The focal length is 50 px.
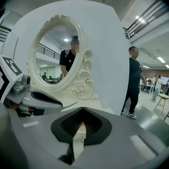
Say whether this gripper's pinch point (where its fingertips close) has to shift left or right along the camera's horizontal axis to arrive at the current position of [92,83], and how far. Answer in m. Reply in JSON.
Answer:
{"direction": "right", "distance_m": 0.056}

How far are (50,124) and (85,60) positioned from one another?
0.303 m

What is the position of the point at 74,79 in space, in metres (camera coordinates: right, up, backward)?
(-0.061, 0.032, -0.308)

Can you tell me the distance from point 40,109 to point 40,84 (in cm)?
36.5

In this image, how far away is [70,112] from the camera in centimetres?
7.6

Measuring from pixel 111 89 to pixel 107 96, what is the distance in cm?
6.4

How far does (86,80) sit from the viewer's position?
305 mm

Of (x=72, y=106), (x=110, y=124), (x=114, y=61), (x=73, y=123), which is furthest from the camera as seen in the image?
(x=114, y=61)

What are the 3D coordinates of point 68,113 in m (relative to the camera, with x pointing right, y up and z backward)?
(-0.026, -0.047, -0.073)

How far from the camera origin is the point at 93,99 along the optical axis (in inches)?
12.87

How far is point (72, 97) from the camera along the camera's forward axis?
0.339 metres

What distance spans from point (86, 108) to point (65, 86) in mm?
259

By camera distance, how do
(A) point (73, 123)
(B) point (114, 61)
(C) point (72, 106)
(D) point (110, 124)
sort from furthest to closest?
(B) point (114, 61) > (C) point (72, 106) > (A) point (73, 123) > (D) point (110, 124)

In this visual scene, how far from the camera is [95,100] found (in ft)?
1.078

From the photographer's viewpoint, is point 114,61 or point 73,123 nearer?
point 73,123

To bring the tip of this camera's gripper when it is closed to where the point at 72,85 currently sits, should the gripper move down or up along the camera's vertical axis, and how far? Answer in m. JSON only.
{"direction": "up", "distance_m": 0.045}

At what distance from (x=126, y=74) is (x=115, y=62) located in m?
0.148

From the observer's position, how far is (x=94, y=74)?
336 mm

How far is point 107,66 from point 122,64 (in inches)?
5.35

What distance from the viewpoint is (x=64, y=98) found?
34.6 centimetres

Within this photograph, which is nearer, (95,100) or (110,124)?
(110,124)

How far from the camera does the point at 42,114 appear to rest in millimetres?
84

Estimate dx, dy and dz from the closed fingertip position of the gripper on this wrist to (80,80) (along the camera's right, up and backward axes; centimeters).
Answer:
(-1.6, 7.8, -20.1)

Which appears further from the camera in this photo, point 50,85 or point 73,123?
point 50,85

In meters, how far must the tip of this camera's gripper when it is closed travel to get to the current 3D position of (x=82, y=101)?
0.228

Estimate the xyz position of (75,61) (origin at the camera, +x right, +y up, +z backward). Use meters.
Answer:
(-0.054, 0.136, -0.277)

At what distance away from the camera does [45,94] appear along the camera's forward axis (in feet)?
0.424
